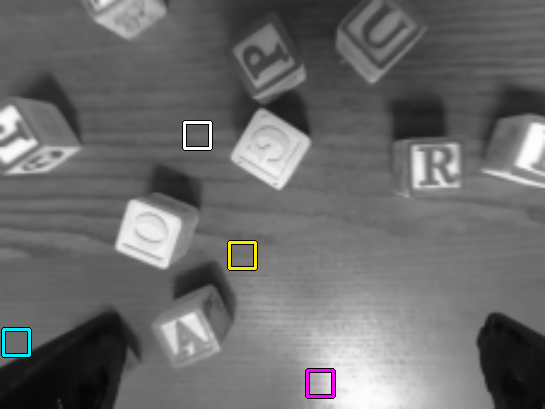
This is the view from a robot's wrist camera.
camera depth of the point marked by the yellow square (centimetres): 22.3
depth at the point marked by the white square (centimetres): 21.6
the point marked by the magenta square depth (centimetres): 22.8
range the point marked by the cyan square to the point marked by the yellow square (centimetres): 16.2
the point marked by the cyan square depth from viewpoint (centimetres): 25.0
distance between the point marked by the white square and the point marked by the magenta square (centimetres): 16.8
